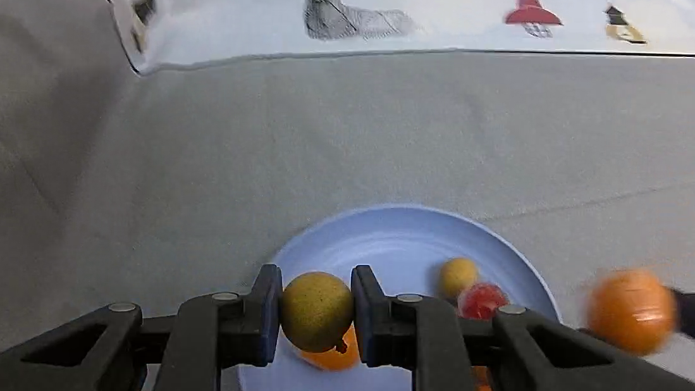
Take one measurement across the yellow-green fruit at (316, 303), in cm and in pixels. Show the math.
Real size ≈ 2.3 cm
Opposite edges: (316, 272), (316, 352)
Size in the image = 352 − 272 = 80 px
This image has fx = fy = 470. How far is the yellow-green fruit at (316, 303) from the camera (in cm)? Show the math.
Depth = focal length × real size ÷ size in the image = 470 × 2.3 ÷ 80 = 13.5 cm
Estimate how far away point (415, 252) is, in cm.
30.8
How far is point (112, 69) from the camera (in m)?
0.403
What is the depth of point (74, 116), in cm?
33.1
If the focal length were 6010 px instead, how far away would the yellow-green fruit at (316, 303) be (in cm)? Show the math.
Depth = focal length × real size ÷ size in the image = 6010 × 2.3 ÷ 80 = 172.8 cm
